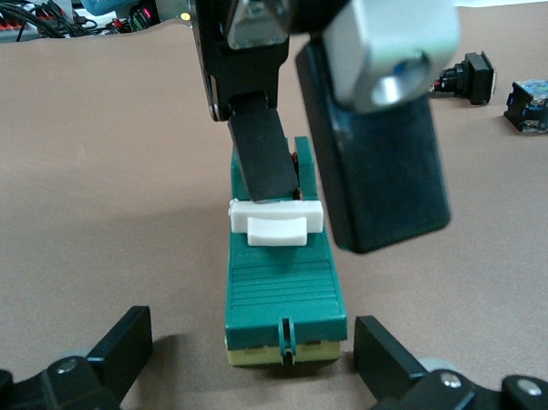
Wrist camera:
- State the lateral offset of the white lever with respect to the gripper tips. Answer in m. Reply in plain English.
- My estimate is 0.009m right.
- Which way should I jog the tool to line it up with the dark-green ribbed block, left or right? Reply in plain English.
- Hmm, right.
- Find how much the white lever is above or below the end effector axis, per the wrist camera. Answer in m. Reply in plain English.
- Offset is 0.052m up.
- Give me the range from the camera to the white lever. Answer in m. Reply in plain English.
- 0.143m or so.
